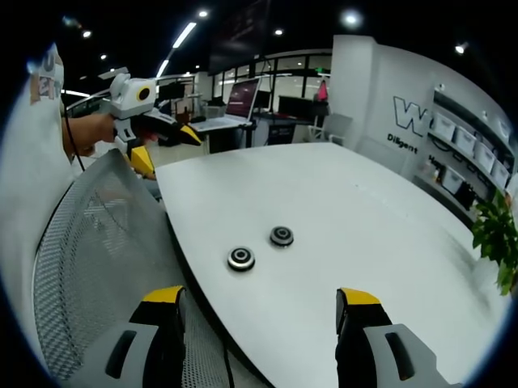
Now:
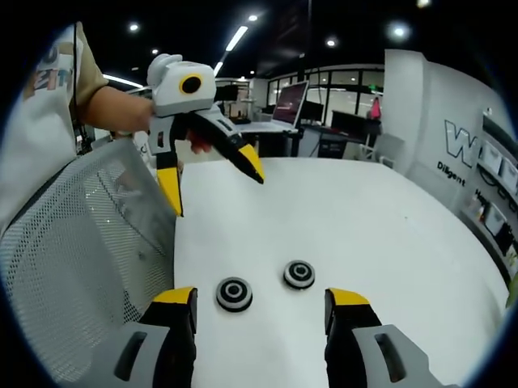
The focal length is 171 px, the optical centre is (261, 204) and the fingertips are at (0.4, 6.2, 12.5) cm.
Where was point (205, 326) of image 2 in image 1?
[223, 289]
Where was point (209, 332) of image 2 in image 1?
[227, 294]
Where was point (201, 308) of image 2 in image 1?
[218, 275]
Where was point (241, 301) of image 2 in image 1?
[248, 262]
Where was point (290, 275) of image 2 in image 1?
[275, 236]
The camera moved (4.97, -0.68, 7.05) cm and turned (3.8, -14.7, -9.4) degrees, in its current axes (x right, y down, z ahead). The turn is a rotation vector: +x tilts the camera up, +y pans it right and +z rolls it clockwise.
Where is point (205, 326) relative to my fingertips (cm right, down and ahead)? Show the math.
Same point in image 1: (223, 289)
Lens distortion: too large to triangulate
Estimated depth ~ 14.8 cm
Right of the camera ~ -6.1 cm
Down from the camera ~ 13.5 cm
Offset = (right, down, depth) - fingertips = (-6.1, 13.5, 14.8) - (0.4, 6.2, 12.5) = (-6.5, 7.3, 2.3) cm
Between the fingers? no
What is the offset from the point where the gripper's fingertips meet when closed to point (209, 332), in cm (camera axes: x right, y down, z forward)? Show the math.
Same point in image 1: (227, 294)
Lens distortion: too large to triangulate
Estimated depth ~ 14.2 cm
Right of the camera ~ -5.7 cm
Down from the camera ~ 14.0 cm
Offset = (right, down, depth) - fingertips = (-5.7, 14.0, 14.2) - (0.4, 6.2, 12.5) = (-6.1, 7.8, 1.7) cm
Between the fingers? no
